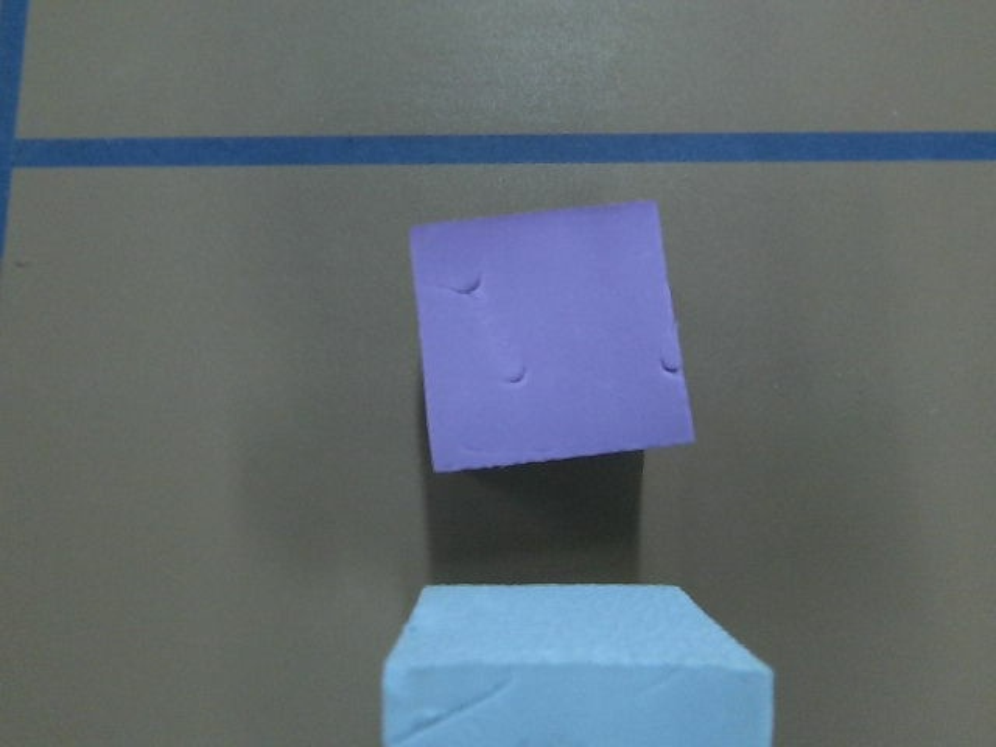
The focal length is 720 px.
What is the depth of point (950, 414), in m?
0.219
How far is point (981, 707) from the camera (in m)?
0.208
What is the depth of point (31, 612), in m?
0.211
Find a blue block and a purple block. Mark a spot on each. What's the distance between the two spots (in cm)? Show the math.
Blue block: pixel (492, 665), depth: about 11.3 cm
Purple block: pixel (551, 354), depth: about 16.1 cm
Difference in the image plane: about 5.2 cm
Depth difference = 16.1 - 11.3 = 4.8 cm
Distance = sqrt(difference in the image plane^2 + depth difference^2) = sqrt(5.2^2 + 4.8^2) = 7.1 cm
